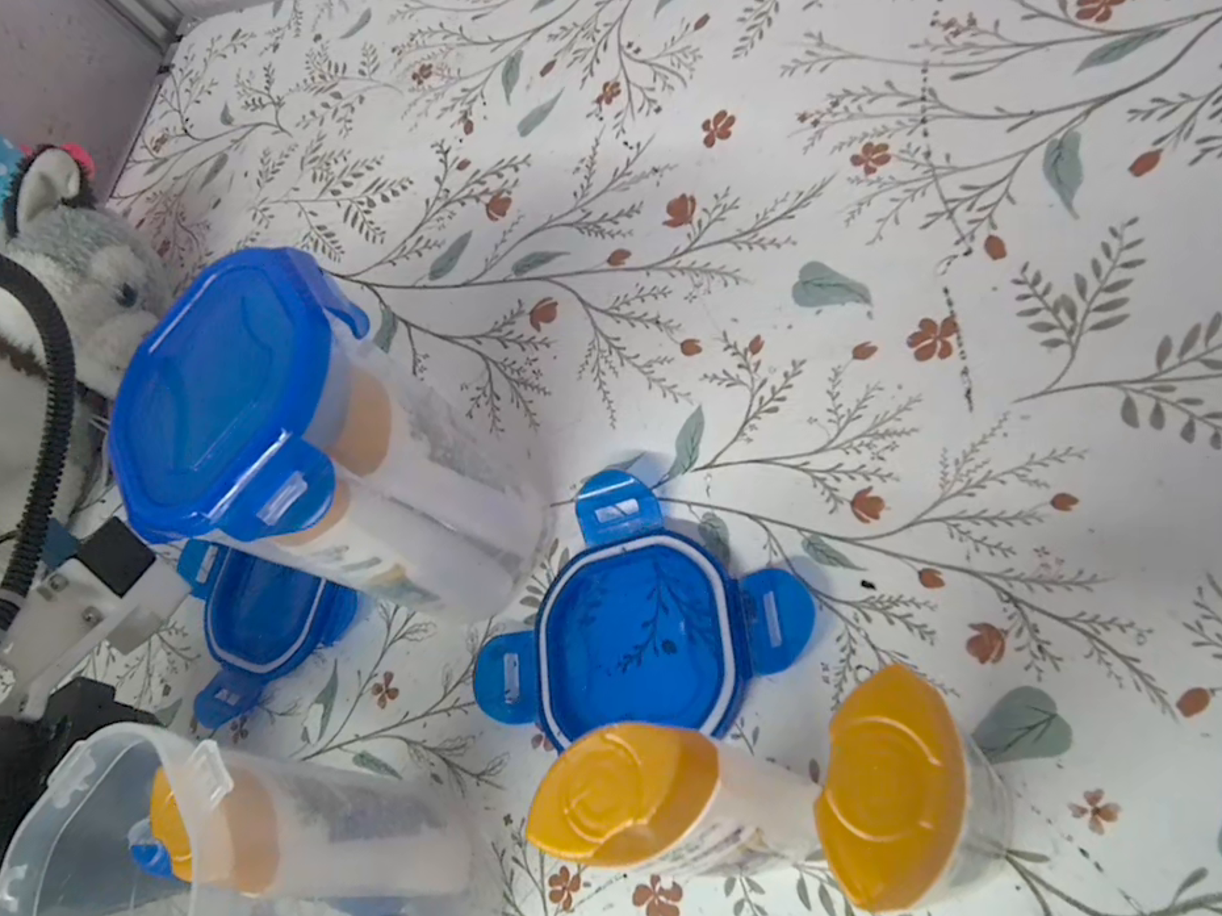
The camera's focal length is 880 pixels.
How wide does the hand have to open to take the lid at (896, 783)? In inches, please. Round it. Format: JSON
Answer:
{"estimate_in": 1}
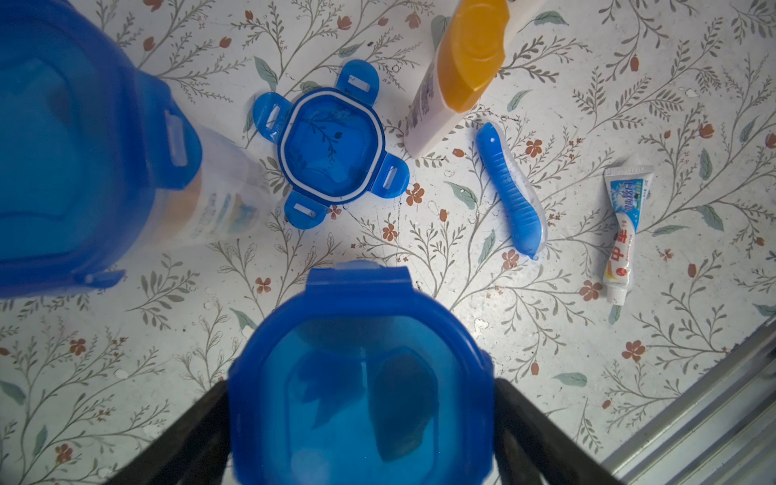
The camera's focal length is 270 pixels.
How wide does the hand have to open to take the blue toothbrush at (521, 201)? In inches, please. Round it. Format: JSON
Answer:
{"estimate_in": 1}
